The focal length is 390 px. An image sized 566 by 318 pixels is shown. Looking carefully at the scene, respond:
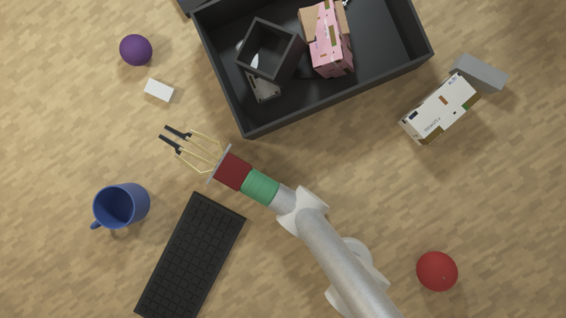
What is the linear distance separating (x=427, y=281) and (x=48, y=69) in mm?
935

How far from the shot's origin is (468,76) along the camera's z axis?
77.6cm

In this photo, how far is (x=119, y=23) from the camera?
33.97 inches

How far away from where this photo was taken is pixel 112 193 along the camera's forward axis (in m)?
0.859

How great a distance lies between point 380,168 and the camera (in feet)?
2.707

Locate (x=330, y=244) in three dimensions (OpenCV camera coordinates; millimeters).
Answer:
(79, 143, 650)

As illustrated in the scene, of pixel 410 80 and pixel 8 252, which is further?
pixel 8 252

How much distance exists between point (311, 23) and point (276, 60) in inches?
3.79

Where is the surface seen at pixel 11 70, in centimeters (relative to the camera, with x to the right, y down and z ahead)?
(-61.8, -20.1, 88.3)

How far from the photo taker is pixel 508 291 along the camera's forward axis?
0.809m

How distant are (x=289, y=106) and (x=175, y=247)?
395 millimetres

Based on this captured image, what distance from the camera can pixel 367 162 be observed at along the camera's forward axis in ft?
2.713

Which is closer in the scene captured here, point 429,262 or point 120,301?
point 429,262

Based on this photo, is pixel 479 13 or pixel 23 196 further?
pixel 23 196

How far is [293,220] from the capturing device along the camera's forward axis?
75.4 cm

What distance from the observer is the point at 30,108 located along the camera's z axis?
2.891 feet

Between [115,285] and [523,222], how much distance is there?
0.892 metres
